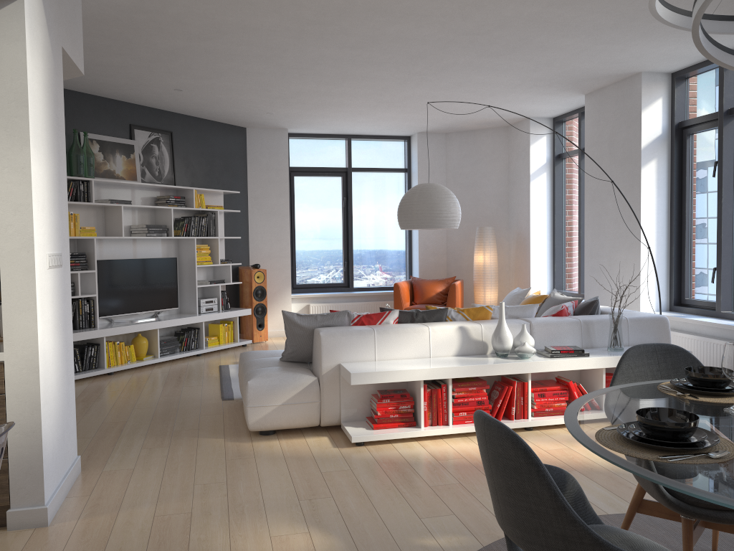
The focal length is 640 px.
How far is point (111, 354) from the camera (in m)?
6.776
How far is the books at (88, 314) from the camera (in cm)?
665.7
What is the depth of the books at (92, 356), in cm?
659.6
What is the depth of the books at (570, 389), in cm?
469.3
